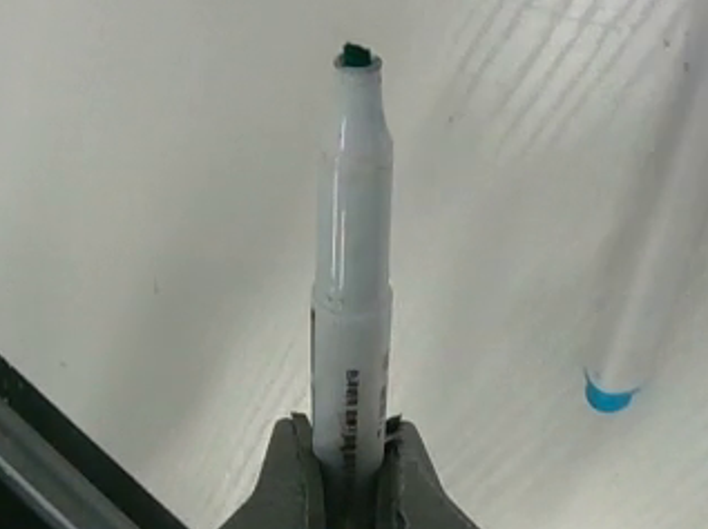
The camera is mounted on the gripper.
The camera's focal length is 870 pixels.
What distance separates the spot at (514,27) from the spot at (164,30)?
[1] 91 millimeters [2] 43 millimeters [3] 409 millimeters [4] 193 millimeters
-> [1] 91 millimeters
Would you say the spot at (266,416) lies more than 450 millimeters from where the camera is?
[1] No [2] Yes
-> [1] No
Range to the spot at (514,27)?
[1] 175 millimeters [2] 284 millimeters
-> [1] 175 millimeters
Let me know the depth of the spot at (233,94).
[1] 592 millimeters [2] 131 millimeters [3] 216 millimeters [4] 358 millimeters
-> [3] 216 millimeters
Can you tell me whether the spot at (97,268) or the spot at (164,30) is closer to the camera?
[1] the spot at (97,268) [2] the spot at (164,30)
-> [2] the spot at (164,30)
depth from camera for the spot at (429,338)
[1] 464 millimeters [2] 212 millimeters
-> [2] 212 millimeters
